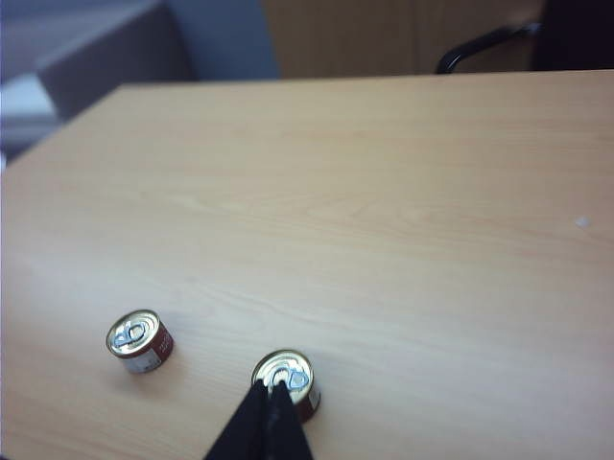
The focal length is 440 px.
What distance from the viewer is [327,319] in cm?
45.0

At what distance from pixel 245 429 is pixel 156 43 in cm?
213.5

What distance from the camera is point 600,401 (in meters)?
0.35

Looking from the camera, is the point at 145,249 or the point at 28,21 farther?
the point at 28,21

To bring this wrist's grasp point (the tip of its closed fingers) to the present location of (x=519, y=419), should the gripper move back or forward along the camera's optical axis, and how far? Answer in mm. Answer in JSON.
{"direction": "forward", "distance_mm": 251}

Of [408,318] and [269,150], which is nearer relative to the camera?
[408,318]

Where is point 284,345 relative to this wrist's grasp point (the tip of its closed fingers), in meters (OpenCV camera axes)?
(-0.019, 0.080, 0.341)

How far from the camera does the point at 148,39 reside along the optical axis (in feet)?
6.14

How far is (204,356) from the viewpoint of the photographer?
0.44 metres

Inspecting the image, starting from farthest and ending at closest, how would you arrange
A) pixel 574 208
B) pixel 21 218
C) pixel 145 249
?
pixel 21 218 → pixel 145 249 → pixel 574 208

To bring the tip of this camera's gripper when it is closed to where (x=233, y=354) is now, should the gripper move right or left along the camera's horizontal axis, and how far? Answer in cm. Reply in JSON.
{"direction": "left", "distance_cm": 7.1}

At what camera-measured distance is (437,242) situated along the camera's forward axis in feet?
1.66

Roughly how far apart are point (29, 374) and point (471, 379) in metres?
0.45

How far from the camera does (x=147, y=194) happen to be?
0.70 meters

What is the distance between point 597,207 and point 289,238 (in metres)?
0.36

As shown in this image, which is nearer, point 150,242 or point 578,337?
point 578,337

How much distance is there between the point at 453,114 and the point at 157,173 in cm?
49.8

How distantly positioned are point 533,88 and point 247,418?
0.79 metres

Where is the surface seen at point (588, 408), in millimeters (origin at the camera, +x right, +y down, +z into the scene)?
(217, 142, 343)

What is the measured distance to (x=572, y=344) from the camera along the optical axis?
1.265ft

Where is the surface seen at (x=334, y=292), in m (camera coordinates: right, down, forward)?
(0.024, 0.070, 0.476)

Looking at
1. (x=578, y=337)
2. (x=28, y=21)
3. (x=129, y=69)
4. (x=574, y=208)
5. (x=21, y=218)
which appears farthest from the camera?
(x=28, y=21)

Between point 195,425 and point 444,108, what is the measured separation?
59.8cm

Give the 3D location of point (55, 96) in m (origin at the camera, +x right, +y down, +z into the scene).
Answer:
(-0.873, -0.450, 1.487)

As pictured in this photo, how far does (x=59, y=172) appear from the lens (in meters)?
0.80

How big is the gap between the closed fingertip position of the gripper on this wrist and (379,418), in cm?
30.4

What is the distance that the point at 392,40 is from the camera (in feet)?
4.16
